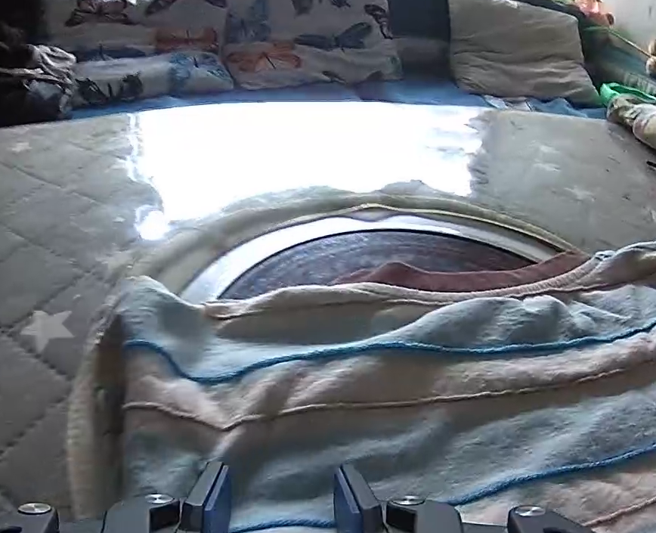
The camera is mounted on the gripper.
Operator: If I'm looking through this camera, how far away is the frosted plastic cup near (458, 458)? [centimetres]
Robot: No frosted plastic cup visible.
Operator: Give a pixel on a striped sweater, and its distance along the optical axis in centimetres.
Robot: (468, 384), 21.0cm
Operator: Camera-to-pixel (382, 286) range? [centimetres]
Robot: 25.1
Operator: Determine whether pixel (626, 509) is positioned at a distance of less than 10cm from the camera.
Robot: No.
